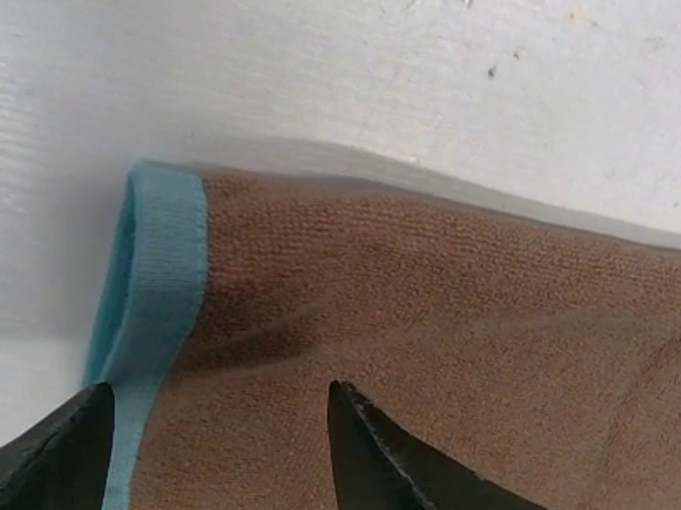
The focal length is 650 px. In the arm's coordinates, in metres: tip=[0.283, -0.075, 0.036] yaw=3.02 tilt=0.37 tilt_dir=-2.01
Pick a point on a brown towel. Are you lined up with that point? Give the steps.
Brown towel: at (582, 367)
Spot straight below the gripper: (219, 364)
Offset right in the picture ~ 0.105 m
Offset up in the picture ~ -0.016 m
Picture right, in the arm's axes = (cos(yaw), sin(yaw)) = (cos(3.02), sin(3.02)) = (-0.993, 0.121)
Picture up, in the arm's axes = (-sin(yaw), cos(yaw)) = (-0.121, -0.993)
Move = offset right * picture right + offset up * picture up = 0.105 * (-0.993, 0.121) + (-0.016) * (-0.121, -0.993) = (-0.102, 0.029) m
New position = tip + move = (0.283, -0.075) + (-0.102, 0.029) = (0.181, -0.046) m
Distance to move = sqrt((-0.102)**2 + 0.029**2) = 0.106 m
Lined up (within 0.02 m)? 0.106 >= 0.02, so no
